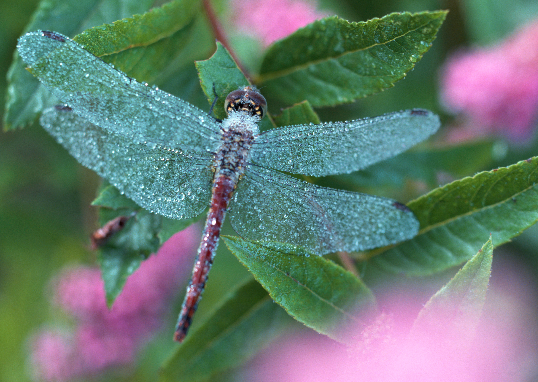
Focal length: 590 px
gripper aperture needed for the green leaf @ (347, 57) in centimetres?

1.1 cm

the depth at the green leaf @ (347, 57) in centimetres?

8.0 cm

Need to know how long the green leaf @ (347, 57) is before moving on. Report lengths in centimetres.

2.6 cm

